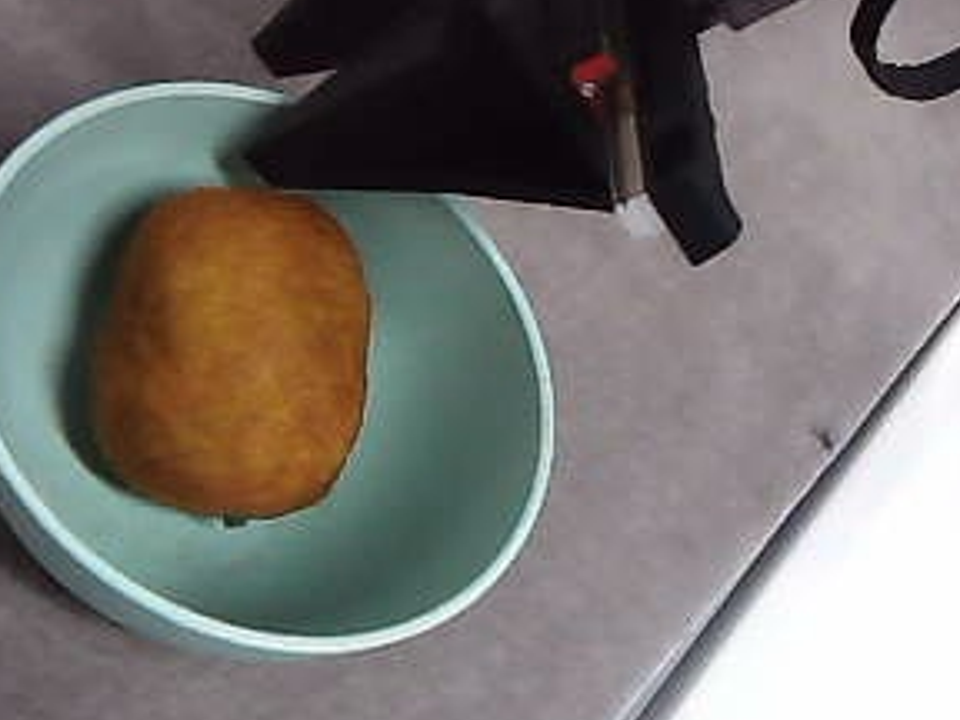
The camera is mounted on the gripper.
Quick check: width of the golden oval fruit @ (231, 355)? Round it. Something like 6 cm.
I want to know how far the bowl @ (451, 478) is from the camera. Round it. 33 cm.
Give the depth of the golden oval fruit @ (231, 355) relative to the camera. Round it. Somewhere near 29 cm.
